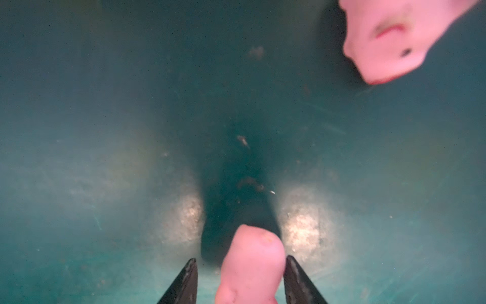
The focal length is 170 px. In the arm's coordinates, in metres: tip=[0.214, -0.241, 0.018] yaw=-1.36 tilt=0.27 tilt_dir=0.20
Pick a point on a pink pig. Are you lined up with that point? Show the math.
Pink pig: at (254, 263)
Where the gripper would land: (240, 261)
Error right in the image ≈ 0.007 m
Error up in the image ≈ 0.009 m
Image right, in the arm's axes = (cos(yaw), sin(yaw)) = (cos(-1.36), sin(-1.36)) = (0.209, -0.978)
Image up, in the arm's axes = (-sin(yaw), cos(yaw)) = (0.978, 0.209)
Move = error right × image right + error up × image up = 0.007 × (0.209, -0.978) + 0.009 × (0.978, 0.209) = (0.010, -0.005) m
Target = tip + move = (0.214, -0.241) + (0.010, -0.005) = (0.224, -0.246) m
Distance to move = √(0.010² + (-0.005)²) = 0.011 m
Lined up (within 0.02 m)? 0.011 < 0.02, so yes
